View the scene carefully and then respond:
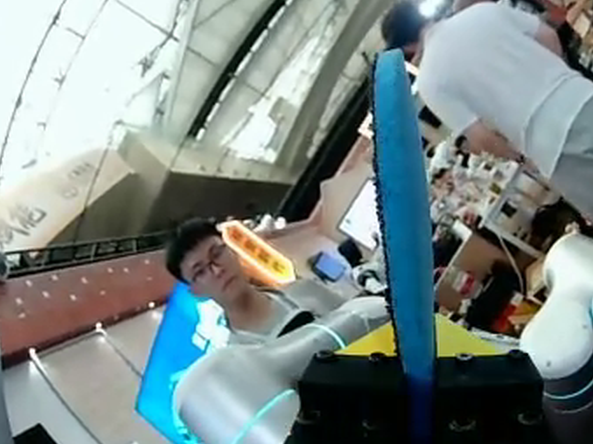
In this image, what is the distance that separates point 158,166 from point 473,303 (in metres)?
4.680

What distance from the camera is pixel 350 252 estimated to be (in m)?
3.374

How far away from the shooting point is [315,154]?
745.8cm

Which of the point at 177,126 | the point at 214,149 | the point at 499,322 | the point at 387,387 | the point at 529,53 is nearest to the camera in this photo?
the point at 387,387

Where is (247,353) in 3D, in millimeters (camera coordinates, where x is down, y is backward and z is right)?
(147, -399, -63)

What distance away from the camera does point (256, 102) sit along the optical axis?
650.6 centimetres

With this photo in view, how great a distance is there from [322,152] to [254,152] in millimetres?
1399

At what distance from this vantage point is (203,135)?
6109 mm

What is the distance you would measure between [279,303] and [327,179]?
6.529 m

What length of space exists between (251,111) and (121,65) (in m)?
2.770

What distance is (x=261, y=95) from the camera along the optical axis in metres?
6.507

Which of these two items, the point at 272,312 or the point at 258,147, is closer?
the point at 272,312

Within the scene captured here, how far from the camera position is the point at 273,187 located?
7.657 meters

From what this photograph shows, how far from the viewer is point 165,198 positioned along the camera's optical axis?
5.559 metres

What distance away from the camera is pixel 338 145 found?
287.22 inches

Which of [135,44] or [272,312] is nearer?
[272,312]

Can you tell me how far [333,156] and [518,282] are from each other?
18.271ft

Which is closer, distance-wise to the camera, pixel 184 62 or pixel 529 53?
pixel 529 53

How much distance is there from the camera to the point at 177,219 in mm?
5997

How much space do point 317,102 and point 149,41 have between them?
3.516m

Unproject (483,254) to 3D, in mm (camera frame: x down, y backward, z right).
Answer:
(260, -2427, 1341)

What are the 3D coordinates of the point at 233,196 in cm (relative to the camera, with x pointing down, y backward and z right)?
(-44.2, -683.3, -119.1)

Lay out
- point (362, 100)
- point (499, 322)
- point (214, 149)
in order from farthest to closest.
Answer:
point (362, 100) → point (214, 149) → point (499, 322)
